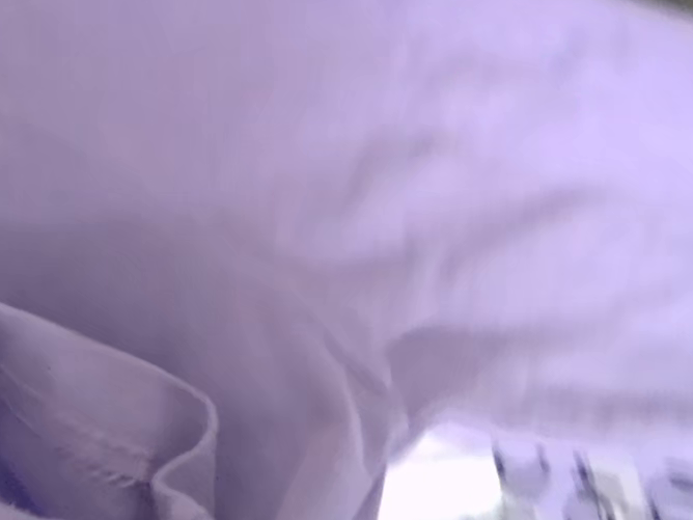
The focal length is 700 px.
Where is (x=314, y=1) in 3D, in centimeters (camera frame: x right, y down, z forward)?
(-0.9, -6.1, 17.1)

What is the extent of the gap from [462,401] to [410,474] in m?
0.021

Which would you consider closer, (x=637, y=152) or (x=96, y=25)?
(x=96, y=25)

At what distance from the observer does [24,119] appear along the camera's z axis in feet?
0.496

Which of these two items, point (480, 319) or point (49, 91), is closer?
point (49, 91)

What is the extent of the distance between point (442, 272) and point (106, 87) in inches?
3.66

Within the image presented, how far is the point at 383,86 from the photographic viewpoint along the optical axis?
0.176m

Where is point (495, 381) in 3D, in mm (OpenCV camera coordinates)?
(34, 27, 187)

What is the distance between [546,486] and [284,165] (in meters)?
0.099

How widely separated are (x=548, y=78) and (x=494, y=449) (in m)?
0.088

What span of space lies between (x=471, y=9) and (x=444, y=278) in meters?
0.064

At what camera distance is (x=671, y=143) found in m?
0.198

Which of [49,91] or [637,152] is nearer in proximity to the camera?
[49,91]

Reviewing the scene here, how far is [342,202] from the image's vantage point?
0.571ft

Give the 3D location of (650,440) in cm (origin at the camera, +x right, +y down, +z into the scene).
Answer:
(7.3, 4.1, 19.9)

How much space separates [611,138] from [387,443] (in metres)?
0.092

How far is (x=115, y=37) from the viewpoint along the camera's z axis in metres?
0.157

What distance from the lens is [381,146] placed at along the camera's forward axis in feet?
0.578

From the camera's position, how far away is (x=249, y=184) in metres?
0.167

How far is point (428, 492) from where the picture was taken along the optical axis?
184 millimetres

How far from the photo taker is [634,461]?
198 mm
